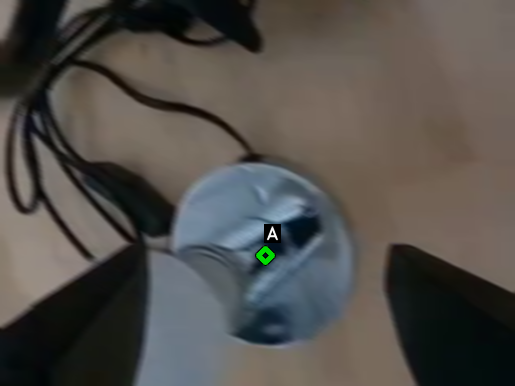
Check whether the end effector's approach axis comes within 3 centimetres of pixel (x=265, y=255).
No.
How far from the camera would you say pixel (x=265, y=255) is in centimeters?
Maybe 25.6 centimetres.
